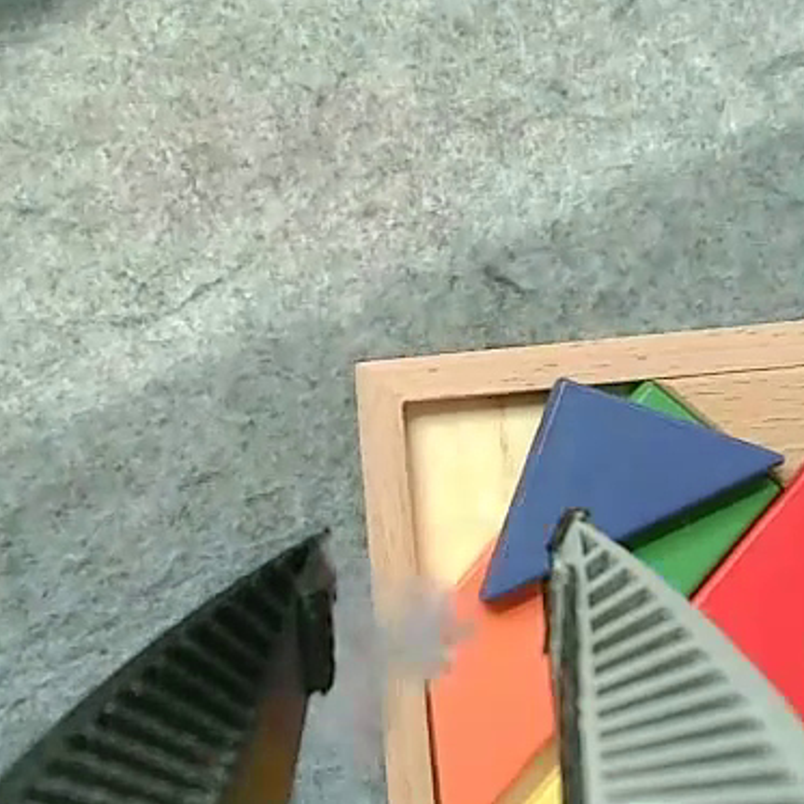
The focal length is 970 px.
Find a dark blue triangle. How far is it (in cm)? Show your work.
Pixel: (615, 458)
Opposite edges: (563, 382), (635, 534)
Size in the image = sqrt((635 - 563)**2 + (534 - 382)**2) = 168 px
Physical size ~ 3.3 cm
Distance from the camera = focal length * physical size / size in the image = 970 * 3.3 / 168 = 19.1 cm
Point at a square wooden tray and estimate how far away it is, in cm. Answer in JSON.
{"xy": [404, 393], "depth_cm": 20.5}
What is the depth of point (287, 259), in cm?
21.8
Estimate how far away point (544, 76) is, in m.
0.22
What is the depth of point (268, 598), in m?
0.12
